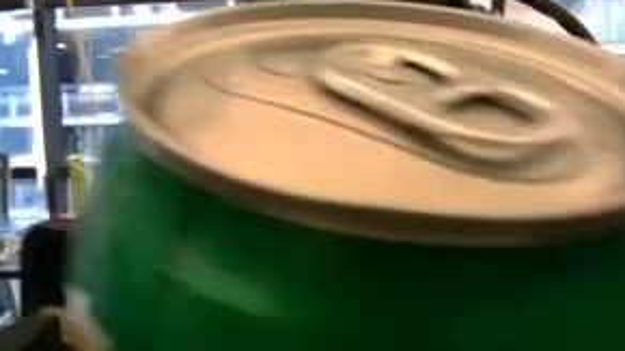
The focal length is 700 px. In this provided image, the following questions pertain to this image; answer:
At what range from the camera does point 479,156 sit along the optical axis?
0.06 m

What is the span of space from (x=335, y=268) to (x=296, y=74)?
1.08 inches

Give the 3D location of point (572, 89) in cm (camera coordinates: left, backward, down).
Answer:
(-2.7, -7.9, -0.9)

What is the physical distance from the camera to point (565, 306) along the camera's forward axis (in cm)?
5.7

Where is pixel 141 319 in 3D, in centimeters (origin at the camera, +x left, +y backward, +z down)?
(1.5, -5.9, 1.3)

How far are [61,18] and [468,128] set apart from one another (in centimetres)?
345.2

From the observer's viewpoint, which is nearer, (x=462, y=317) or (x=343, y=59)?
(x=462, y=317)

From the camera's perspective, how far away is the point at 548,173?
0.06 meters

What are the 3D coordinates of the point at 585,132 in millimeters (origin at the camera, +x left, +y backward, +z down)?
(-26, -71, -4)

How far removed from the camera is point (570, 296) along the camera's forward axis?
0.06 meters

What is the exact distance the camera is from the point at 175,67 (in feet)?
0.24

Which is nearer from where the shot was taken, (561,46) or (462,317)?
(462,317)

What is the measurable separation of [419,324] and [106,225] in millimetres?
30

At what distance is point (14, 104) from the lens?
3221mm

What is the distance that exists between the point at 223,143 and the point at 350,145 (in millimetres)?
11

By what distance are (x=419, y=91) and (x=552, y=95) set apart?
1.4cm

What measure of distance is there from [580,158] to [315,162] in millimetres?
25

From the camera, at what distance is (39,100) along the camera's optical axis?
321.1cm

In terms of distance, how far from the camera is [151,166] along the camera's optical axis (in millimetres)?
59

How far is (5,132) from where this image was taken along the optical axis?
3225 mm

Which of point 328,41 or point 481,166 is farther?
point 328,41
